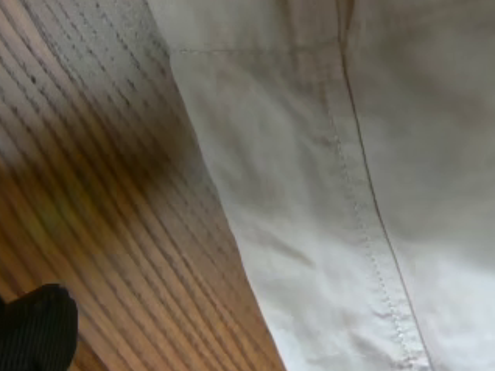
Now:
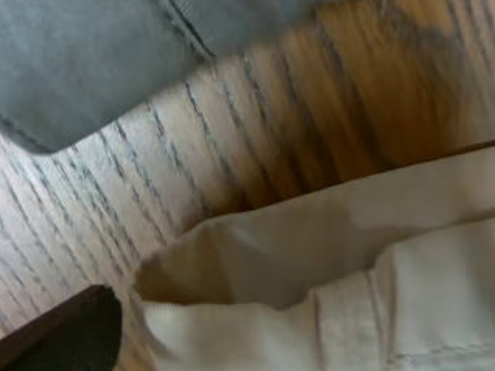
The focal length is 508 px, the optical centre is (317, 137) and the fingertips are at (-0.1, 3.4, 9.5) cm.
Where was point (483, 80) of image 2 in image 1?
out of view
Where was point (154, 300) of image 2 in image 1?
out of view
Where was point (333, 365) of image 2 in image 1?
[297, 14]
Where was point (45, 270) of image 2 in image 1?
out of view
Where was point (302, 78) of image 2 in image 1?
out of view
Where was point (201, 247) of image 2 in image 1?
out of view
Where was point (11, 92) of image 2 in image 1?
out of view
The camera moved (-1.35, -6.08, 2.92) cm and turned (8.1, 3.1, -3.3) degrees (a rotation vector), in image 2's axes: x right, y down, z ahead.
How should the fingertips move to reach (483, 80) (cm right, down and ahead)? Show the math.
Same point in image 1: out of view, so can't triangulate
Depth: about 9.9 cm
Right of the camera = (x - centre x) * depth / focal length = (483 - 317) * 9.9 / 508 = 3.2 cm
Down from the camera = (y - centre y) * depth / focal length = (80 - 137) * 9.9 / 508 = -1.1 cm
From the fingertips = (right, down, depth) - fingertips = (3.2, -1.1, 9.9) - (-0.1, 3.4, 9.5) = (3.3, -4.5, 0.4) cm
Between the fingers? no
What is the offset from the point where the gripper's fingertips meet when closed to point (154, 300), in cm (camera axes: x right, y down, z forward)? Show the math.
Same point in image 1: out of view, so can't triangulate
Depth: about 9.6 cm
Right of the camera = (x - centre x) * depth / focal length = (154 - 317) * 9.6 / 508 = -3.1 cm
Down from the camera = (y - centre y) * depth / focal length = (300 - 137) * 9.6 / 508 = 3.1 cm
From the fingertips = (right, down, depth) - fingertips = (-3.1, 3.1, 9.6) - (-0.1, 3.4, 9.5) = (-3.0, -0.3, 0.1) cm
Between the fingers? maybe
